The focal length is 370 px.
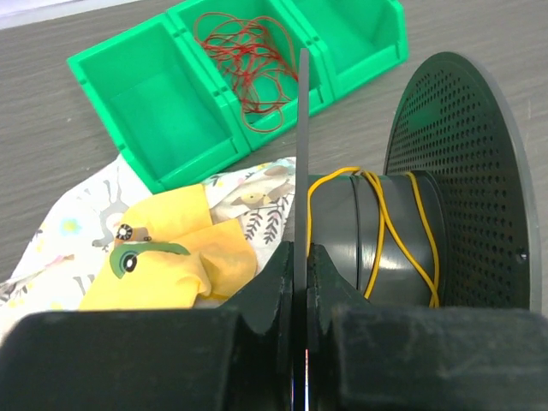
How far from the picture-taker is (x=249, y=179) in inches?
16.51

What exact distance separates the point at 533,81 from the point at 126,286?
58.4 cm

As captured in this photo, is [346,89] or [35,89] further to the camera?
[35,89]

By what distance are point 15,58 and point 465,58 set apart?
1.874 ft

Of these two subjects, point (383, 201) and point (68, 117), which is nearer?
point (383, 201)

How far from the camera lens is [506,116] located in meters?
0.114

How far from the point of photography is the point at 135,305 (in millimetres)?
365

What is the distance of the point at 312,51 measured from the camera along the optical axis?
41.7 cm

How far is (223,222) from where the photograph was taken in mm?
436

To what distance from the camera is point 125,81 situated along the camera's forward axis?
0.477 m

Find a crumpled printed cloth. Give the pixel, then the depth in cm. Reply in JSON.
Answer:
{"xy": [54, 248], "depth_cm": 41.9}

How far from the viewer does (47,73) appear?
0.506m

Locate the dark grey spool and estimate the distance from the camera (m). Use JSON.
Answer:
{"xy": [465, 171], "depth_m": 0.140}

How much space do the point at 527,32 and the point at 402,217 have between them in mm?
542

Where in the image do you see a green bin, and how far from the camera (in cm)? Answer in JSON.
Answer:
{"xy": [157, 103], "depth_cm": 48.8}

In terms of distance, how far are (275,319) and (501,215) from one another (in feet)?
0.279

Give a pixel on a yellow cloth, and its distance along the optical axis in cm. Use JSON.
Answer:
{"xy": [174, 257], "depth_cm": 36.6}

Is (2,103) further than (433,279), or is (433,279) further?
(2,103)

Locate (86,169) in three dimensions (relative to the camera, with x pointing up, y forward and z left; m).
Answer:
(0.044, 0.471, 0.228)

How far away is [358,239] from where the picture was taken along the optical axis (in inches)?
6.29

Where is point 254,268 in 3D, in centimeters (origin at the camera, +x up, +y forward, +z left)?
(-7.0, 41.6, 2.1)
